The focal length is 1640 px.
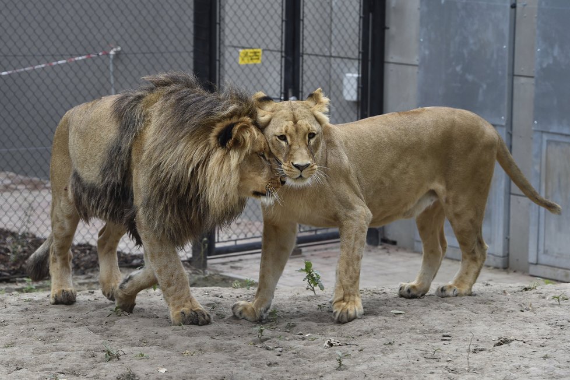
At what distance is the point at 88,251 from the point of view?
16.3m

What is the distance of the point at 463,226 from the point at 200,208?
8.71ft

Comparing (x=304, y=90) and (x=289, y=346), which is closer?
(x=289, y=346)

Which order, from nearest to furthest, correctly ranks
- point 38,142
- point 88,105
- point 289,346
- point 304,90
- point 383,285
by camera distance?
point 289,346
point 88,105
point 383,285
point 304,90
point 38,142

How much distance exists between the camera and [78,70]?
903 inches

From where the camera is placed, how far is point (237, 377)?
775cm

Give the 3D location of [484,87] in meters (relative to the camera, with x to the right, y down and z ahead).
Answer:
(1.99, -1.02, 16.39)

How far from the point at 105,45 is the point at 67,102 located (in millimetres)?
947

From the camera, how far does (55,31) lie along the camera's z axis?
2277 cm

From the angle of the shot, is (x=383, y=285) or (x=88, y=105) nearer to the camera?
(x=88, y=105)

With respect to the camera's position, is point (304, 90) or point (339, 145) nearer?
point (339, 145)

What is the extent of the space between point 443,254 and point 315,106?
2.93 meters

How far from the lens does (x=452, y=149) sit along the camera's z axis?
11.1m

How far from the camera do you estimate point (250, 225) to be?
19.5m

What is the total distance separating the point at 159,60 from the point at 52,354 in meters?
13.0

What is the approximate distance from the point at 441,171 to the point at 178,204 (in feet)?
8.34

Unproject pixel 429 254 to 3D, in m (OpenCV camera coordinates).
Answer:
(1.03, 0.46, 11.63)

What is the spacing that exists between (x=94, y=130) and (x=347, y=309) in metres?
2.01

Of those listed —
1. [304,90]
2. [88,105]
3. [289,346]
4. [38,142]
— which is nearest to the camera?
[289,346]

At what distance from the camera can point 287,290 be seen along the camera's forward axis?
12945mm

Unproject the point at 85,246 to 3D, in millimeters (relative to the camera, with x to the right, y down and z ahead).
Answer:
(-2031, 572, 16672)

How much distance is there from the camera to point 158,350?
28.2 ft

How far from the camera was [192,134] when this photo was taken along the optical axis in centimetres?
895
